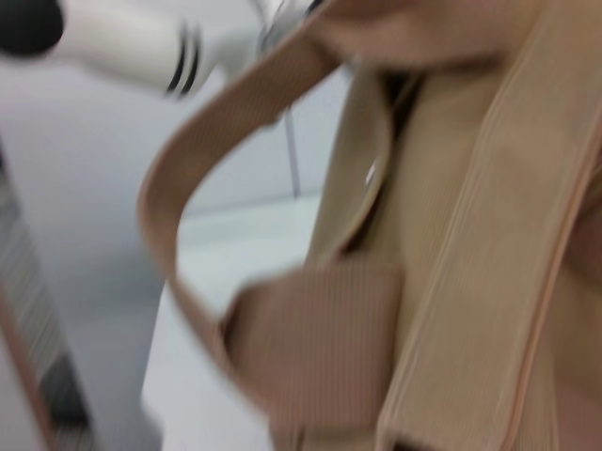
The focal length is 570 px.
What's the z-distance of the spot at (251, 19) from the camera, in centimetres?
~76.8 centimetres
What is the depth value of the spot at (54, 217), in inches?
~32.8 inches
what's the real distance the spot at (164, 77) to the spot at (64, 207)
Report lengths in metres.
~0.443 metres
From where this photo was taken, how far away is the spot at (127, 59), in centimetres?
~45.1 centimetres
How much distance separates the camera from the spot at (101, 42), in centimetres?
~44.2 centimetres
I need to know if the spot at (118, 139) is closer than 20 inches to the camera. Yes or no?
no
